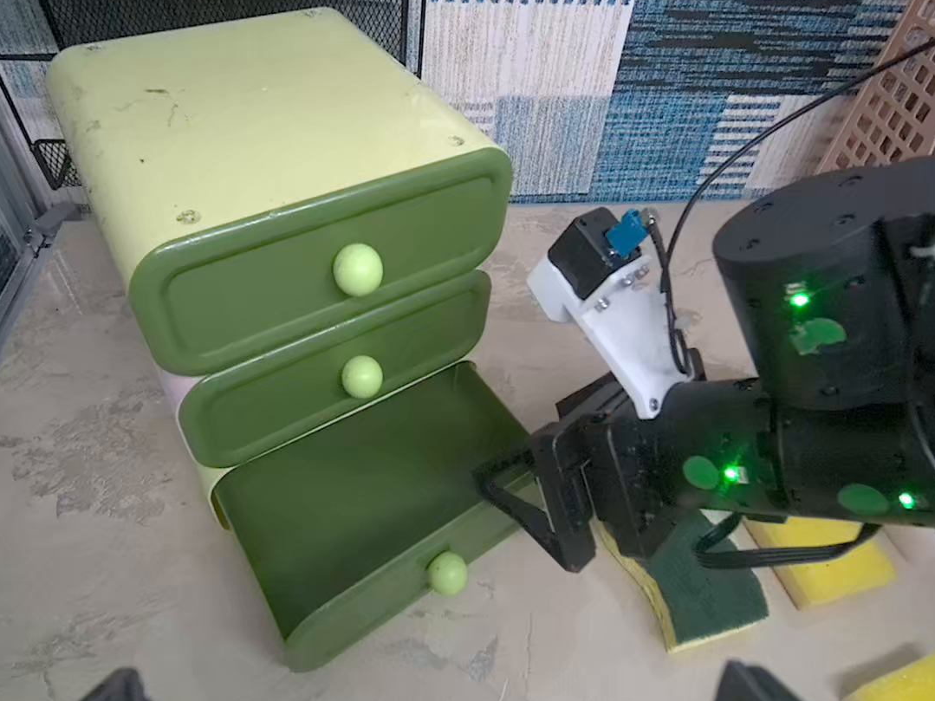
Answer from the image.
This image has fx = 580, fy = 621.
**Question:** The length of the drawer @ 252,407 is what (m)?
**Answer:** approximately 0.189 meters

